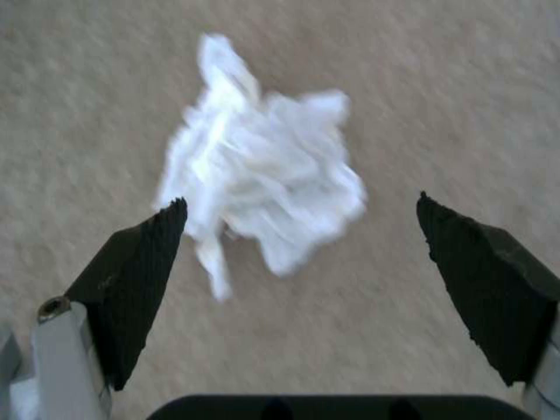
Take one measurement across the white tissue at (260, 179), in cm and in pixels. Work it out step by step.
True span: about 11.7 cm
Edge pixels: (167, 151), (363, 211)
Span in the image = sqrt((363 - 167)^2 + (211 - 151)^2) = 205 px
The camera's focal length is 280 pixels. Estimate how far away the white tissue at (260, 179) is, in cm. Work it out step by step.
Depth = focal length * true span / span in the image = 280 * 11.7 / 205 = 16.0 cm
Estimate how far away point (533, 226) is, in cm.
16.1
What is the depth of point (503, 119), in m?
0.16
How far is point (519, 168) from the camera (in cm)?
15.9
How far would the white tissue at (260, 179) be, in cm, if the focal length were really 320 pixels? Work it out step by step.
Depth = focal length * true span / span in the image = 320 * 11.7 / 205 = 18.3 cm
